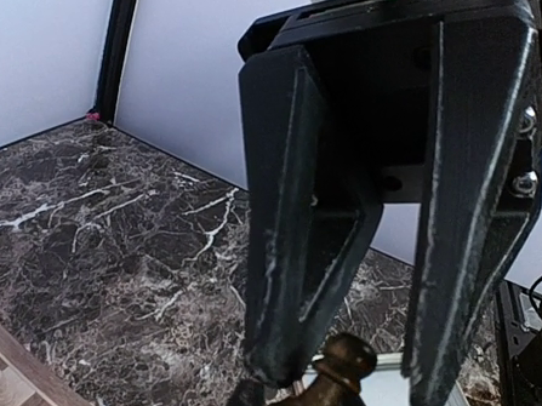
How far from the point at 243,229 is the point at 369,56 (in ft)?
1.433

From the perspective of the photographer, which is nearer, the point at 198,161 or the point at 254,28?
the point at 254,28

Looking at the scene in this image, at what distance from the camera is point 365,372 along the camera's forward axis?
0.075 meters

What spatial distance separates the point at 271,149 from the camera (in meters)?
0.093

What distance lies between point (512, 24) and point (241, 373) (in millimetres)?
337

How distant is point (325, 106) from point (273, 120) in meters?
0.019

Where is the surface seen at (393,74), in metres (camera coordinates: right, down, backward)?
(0.031, -0.032, -0.099)

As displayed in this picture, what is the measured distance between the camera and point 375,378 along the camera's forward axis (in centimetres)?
37.2

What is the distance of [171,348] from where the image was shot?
0.342 meters

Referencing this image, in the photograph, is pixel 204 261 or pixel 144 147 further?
pixel 144 147

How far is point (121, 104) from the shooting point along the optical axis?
2.389 ft

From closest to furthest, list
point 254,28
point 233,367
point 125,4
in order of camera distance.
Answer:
point 254,28 < point 233,367 < point 125,4

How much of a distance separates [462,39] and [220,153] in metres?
0.626

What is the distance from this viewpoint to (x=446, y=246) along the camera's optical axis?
65 millimetres

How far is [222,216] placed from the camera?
53.8cm

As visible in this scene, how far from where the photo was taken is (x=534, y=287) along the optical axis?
1.865 ft

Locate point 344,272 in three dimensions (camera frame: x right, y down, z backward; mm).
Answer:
(20, 19, -113)

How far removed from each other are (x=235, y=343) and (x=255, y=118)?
0.311m

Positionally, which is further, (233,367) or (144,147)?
(144,147)

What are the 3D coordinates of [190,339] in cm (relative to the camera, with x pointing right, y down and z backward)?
(-7.2, 12.3, -35.7)

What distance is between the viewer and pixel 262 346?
0.079m

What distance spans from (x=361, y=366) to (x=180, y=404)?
0.272 metres

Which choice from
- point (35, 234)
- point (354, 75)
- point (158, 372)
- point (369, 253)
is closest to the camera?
point (354, 75)
